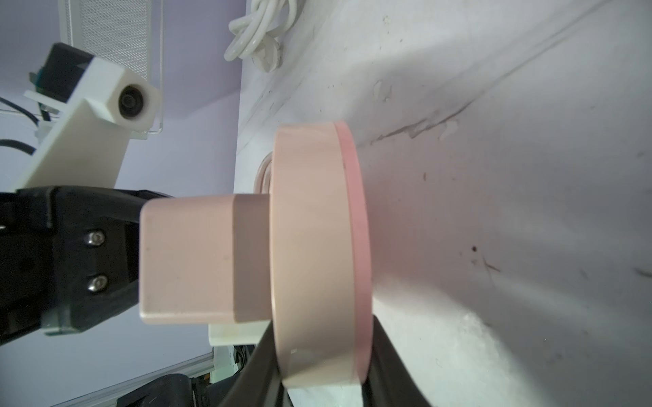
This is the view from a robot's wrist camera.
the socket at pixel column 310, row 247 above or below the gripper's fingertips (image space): above
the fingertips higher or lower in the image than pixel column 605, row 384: higher
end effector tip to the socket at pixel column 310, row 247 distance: 2 in
